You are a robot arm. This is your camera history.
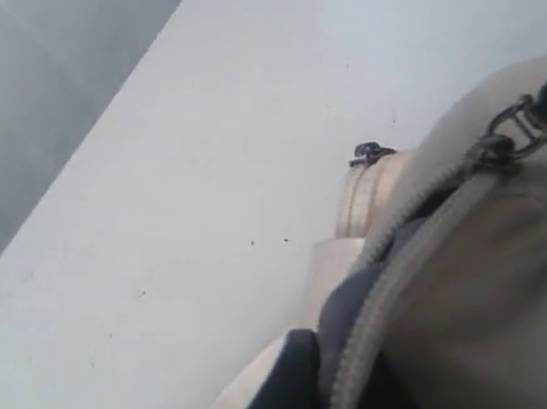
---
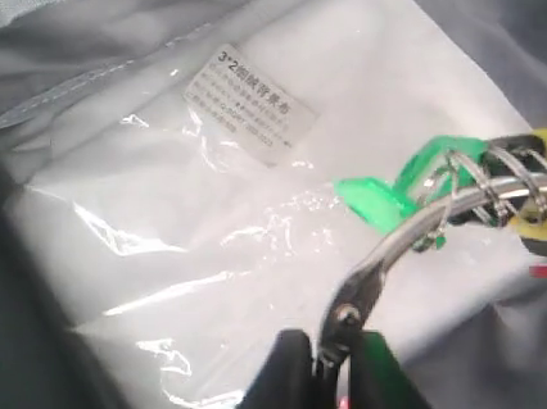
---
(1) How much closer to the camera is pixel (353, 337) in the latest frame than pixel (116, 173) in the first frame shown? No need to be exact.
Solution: 385 mm
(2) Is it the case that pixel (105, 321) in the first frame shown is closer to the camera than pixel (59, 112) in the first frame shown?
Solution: yes
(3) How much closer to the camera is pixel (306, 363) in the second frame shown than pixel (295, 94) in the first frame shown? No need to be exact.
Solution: 373 mm
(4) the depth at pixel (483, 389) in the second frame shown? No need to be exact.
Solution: 254 mm
